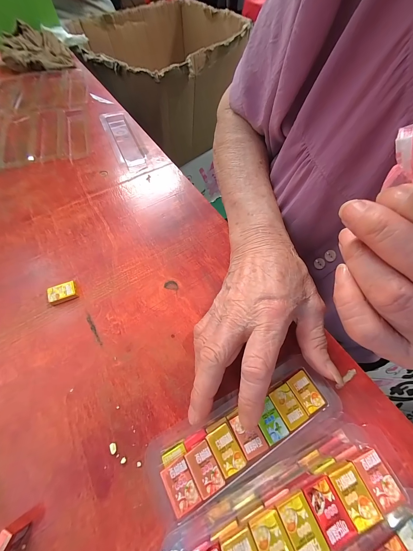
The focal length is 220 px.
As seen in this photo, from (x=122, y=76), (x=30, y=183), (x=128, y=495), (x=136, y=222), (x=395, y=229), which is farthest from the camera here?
(x=122, y=76)

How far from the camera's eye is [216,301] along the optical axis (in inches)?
7.37

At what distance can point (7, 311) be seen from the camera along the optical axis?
0.693 ft

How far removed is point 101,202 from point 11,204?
113 millimetres

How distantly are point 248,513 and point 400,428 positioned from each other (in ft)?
0.46

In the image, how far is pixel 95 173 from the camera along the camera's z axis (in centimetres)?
30.4

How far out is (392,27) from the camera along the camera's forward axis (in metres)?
0.13

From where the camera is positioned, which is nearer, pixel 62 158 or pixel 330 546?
pixel 330 546

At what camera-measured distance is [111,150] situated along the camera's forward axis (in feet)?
1.07

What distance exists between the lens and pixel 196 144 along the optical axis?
856 millimetres

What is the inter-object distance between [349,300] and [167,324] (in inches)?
5.97

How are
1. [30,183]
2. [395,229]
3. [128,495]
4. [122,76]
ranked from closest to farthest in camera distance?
1. [395,229]
2. [128,495]
3. [30,183]
4. [122,76]

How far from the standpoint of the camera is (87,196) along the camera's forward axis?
283mm

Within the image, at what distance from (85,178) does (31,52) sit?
36.7 cm

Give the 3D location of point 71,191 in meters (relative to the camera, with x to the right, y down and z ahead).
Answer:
(-0.178, -0.111, 0.288)

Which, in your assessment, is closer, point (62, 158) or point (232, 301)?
point (232, 301)

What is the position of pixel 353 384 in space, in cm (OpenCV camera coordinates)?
(12.5, 9.3, 18.6)

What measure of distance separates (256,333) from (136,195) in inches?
9.22

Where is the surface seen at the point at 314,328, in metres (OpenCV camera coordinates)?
(0.085, 0.042, 0.172)

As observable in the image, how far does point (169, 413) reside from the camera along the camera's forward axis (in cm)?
17.4

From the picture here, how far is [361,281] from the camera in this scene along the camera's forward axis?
10.7 cm

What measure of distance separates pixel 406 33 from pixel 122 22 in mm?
1014

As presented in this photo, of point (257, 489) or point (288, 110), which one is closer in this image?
point (257, 489)
